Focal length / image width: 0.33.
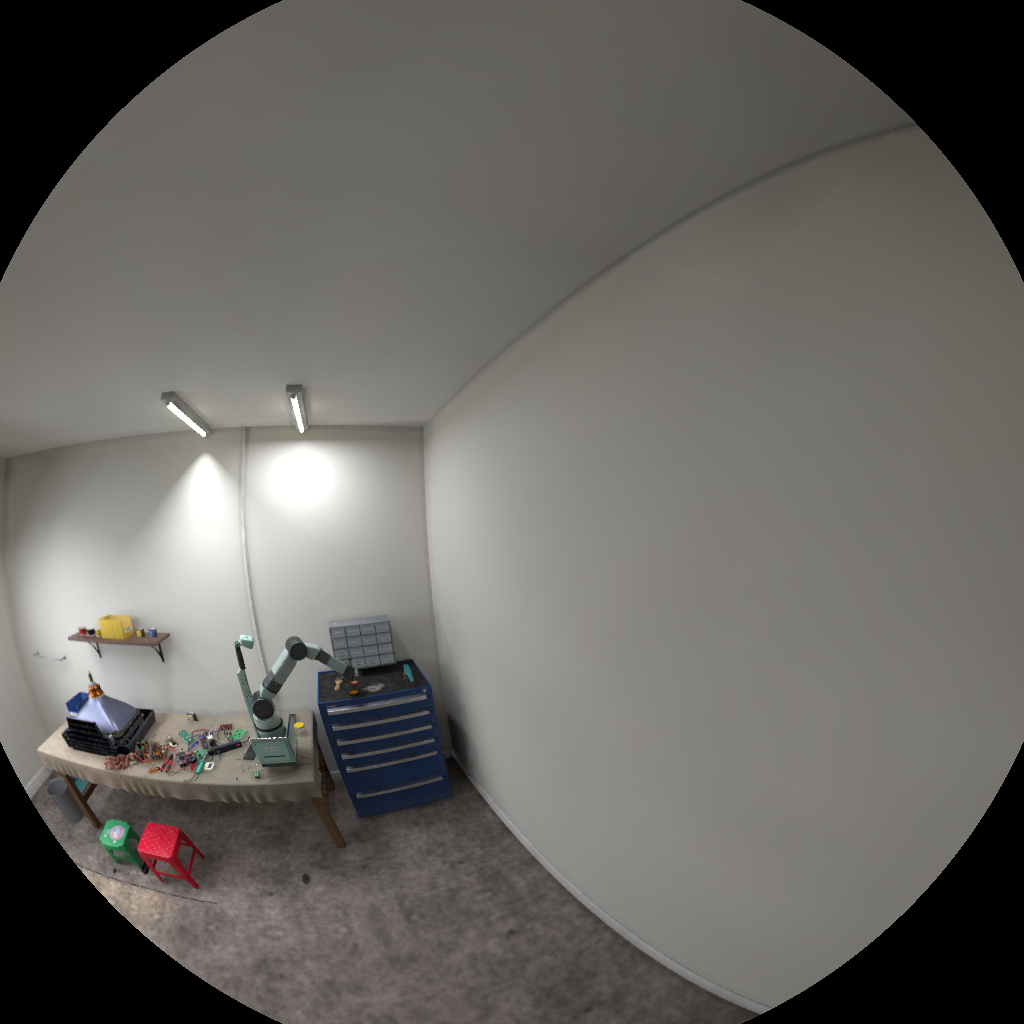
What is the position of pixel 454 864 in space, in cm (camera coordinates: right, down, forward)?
(-32.0, 196.3, 112.5)

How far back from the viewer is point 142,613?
1.179 metres

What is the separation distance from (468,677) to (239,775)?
1455 millimetres

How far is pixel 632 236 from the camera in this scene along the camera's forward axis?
60.9cm

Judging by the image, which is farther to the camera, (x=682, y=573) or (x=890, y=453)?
(x=682, y=573)

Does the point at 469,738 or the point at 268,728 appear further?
the point at 469,738

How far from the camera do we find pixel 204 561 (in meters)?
1.487

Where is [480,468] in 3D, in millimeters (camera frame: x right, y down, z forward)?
(-140, -194, 1495)

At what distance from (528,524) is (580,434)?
0.389m

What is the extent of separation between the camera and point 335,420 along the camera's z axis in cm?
189.2

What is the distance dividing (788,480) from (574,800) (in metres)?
1.291

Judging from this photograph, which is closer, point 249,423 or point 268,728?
point 268,728

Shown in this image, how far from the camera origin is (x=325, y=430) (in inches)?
76.53

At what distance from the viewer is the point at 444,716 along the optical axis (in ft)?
7.360

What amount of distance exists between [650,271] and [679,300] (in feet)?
0.436

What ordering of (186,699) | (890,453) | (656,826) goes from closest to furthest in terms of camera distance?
(890,453)
(656,826)
(186,699)

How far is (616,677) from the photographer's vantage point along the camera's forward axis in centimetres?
82.0

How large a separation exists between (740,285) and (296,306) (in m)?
1.166

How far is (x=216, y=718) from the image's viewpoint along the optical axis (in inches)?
51.75

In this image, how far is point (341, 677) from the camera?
1.614m

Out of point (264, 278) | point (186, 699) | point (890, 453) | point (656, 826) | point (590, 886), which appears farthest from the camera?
point (186, 699)

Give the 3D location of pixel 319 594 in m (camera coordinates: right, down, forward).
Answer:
(-1.233, 0.528, 1.882)

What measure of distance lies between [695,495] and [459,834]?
224.9 cm
